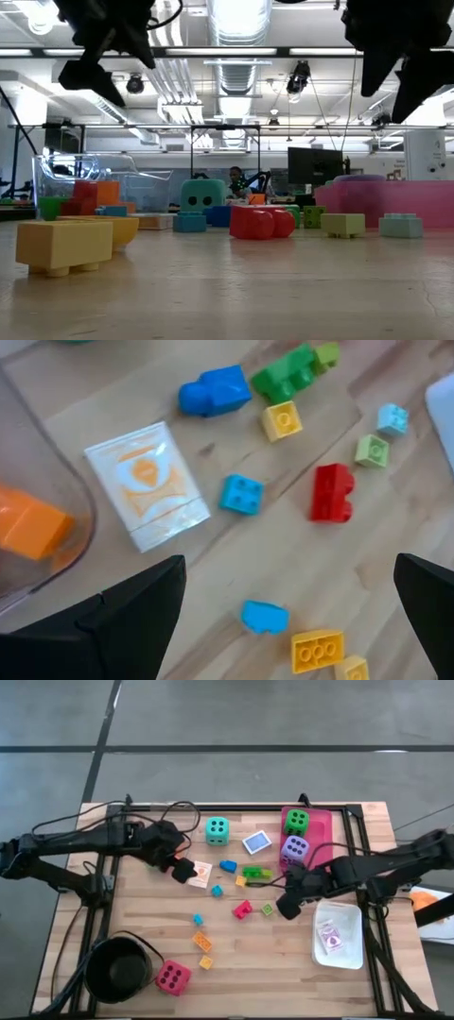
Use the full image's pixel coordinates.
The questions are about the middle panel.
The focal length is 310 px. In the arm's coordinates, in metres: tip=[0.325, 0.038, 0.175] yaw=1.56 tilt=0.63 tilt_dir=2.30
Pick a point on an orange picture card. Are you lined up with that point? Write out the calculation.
Orange picture card: pixel (147, 484)
Where the gripper would land, going straight down: (178, 545)
Offset right in the image ≈ -0.031 m
Offset up in the image ≈ 0.050 m
Image right, in the arm's axes = (cos(yaw), sin(yaw)) = (cos(1.56), sin(1.56)) = (0.011, 1.000)
Image up, in the arm's axes = (-sin(yaw), cos(yaw)) = (-1.000, 0.011)
Move = offset right × image right + offset up × image up = -0.031 × (0.011, 1.000) + 0.050 × (-1.000, 0.011) = (-0.050, -0.030) m
Goal = tip + move = (0.325, 0.038) + (-0.050, -0.030) = (0.275, 0.008) m
Distance to move = √((-0.050)² + (-0.030)²) = 0.058 m
Lined up (within 0.02 m)? 0.058 ≥ 0.02, so no
